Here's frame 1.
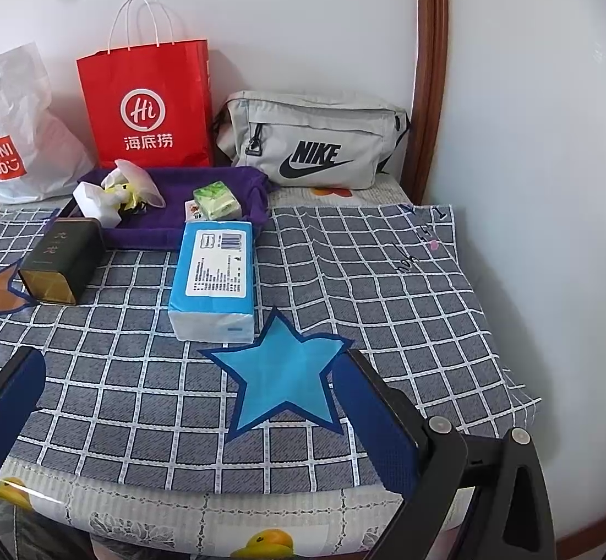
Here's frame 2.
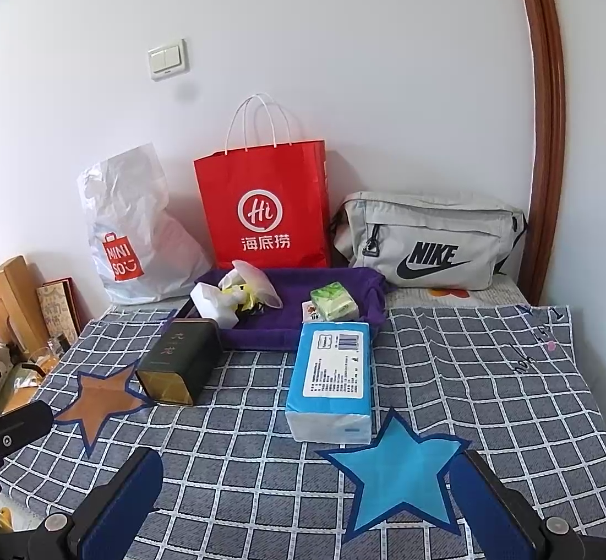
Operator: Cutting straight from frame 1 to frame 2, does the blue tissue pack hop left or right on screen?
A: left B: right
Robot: B
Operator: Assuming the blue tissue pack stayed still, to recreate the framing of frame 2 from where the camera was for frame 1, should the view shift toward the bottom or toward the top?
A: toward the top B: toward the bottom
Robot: A
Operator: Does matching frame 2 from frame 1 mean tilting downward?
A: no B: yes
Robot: A
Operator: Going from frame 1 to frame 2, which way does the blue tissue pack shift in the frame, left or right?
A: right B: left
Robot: A
